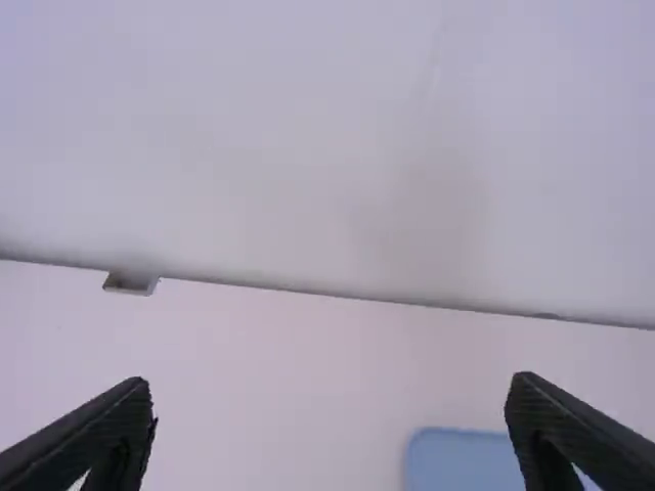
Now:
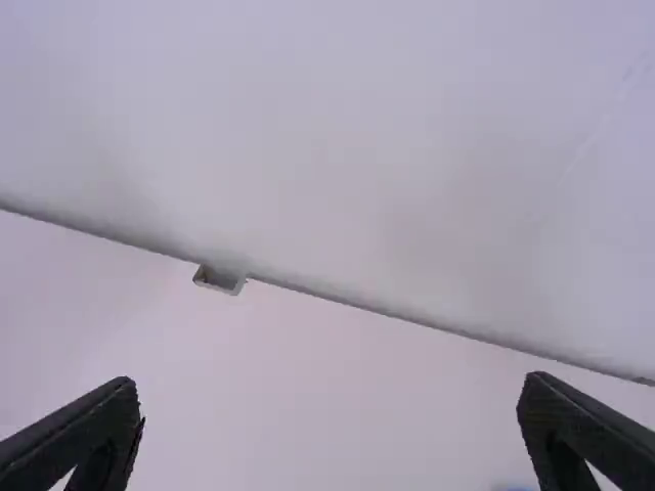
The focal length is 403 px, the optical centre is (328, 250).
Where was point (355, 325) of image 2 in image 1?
[276, 307]
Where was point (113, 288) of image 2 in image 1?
[15, 309]
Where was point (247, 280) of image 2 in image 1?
[160, 279]
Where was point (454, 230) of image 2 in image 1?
[348, 195]
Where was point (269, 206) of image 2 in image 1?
[166, 198]
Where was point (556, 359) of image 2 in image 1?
[475, 310]
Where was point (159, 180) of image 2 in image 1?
[47, 187]
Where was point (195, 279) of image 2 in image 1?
[106, 287]
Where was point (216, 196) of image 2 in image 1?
[110, 196]
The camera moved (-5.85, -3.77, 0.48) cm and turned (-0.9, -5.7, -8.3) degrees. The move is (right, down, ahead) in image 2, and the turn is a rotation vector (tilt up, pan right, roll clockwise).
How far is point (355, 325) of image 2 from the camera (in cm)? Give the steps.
Match in image 1: (276, 307)
Lens distortion: small
With the camera's turn undone = (276, 307) rotated by (0.9, 5.7, 8.3) degrees = (309, 295)
Shift in x = 309 - 355 = -46 px
Pixels from centre = 309 - 328 = -19 px
Depth = (focal length × move right - pixels from centre × move ahead) / shift = (403 × (-5.85) - (-19) × 0.48) / (-46) = (-2357.55 - (-9.12)) / (-46) = -2348.43 / (-46) = 51.1 cm
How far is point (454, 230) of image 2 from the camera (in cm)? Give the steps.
Match in image 1: (348, 195)
Lens distortion: small
With the camera's turn undone = (348, 195) rotated by (0.9, 5.7, 8.3) degrees = (397, 194)
Shift in x = 397 - 454 = -57 px
Pixels from centre = 397 - 328 = 69 px
Depth = (focal length × move right - pixels from centre × move ahead) / shift = (403 × (-5.85) - 69 × 0.48) / (-57) = (-2357.55 - 33.12) / (-57) = -2390.67 / (-57) = 41.9 cm
